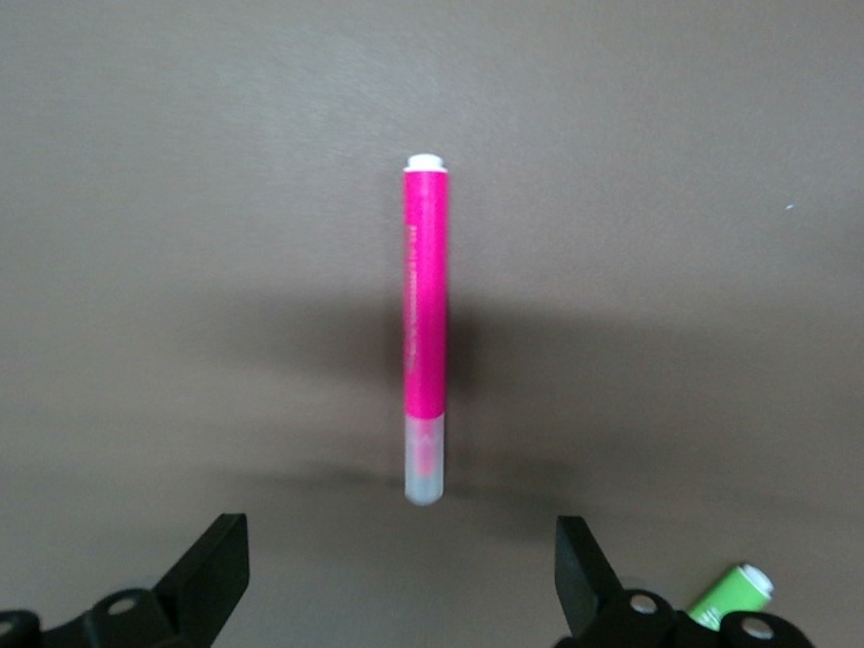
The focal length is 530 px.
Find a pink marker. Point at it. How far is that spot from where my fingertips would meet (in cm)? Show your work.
Where the fingertips would meet: at (403, 527), depth ~ 16.4 cm
Pink marker: at (424, 311), depth ~ 20.0 cm
Ahead = object depth - fingertip depth = 20.0 - 16.4 = 3.6 cm
Right of the fingertips ~ 0.6 cm
Down from the fingertips ~ -6.9 cm
Total distance = sqrt(ahead**2 + right**2 + down**2) = sqrt(3.6**2 + 0.6**2 + (-6.9)**2) = 7.8 cm
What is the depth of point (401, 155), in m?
0.196
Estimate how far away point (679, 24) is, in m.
0.189
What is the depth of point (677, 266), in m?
0.208
